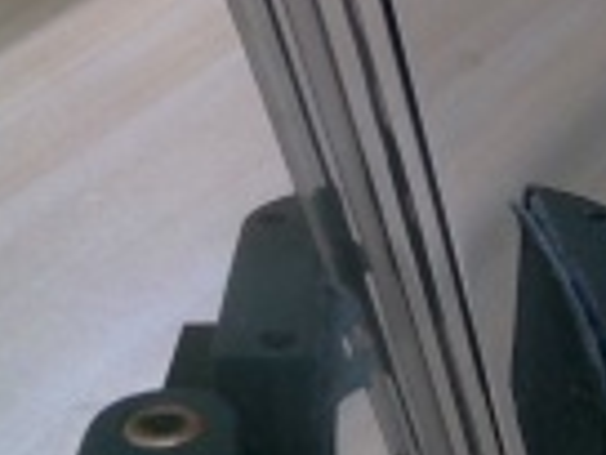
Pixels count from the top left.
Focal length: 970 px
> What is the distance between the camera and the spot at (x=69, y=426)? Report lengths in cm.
17.8
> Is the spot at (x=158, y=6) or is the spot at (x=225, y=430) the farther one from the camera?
spot at (x=158, y=6)
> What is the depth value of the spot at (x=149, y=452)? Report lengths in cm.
6.8
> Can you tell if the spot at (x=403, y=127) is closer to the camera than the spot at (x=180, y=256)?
yep
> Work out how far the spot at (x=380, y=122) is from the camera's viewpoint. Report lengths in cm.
8.3
